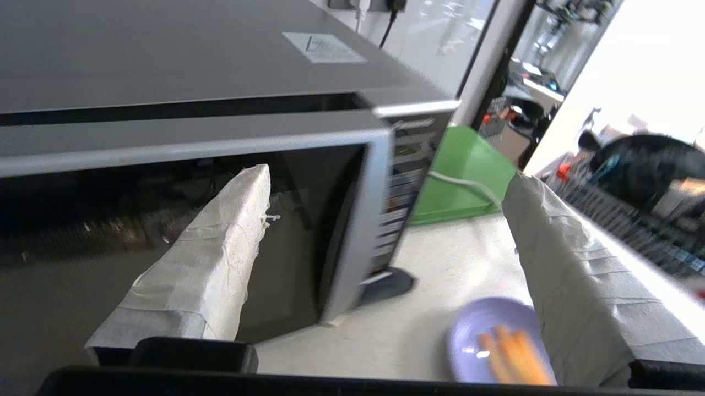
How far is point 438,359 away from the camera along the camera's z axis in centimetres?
44.5

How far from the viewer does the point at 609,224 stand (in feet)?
3.754

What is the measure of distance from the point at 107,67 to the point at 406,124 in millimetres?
230

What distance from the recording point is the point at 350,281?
1.241 feet

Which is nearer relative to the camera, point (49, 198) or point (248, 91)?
point (49, 198)

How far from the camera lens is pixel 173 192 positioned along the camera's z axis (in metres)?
0.222

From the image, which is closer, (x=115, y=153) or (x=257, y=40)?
(x=115, y=153)

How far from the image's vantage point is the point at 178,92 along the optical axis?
9.57 inches

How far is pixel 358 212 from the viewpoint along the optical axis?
1.005ft

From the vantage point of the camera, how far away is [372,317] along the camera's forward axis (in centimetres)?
47.0

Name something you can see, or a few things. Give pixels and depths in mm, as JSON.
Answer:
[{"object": "button panel", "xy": [405, 170], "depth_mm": 342}, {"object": "green board", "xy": [462, 176], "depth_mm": 753}]

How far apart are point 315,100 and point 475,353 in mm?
374

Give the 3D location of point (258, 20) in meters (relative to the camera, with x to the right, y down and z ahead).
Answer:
(-0.109, -0.207, 0.405)

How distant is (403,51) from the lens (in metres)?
0.749

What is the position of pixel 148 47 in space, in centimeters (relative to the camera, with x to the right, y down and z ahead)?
(-17.1, -12.7, 29.2)

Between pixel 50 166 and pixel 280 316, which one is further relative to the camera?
pixel 280 316

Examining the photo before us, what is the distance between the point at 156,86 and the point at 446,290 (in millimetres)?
451

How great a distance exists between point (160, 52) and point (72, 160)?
0.478 ft
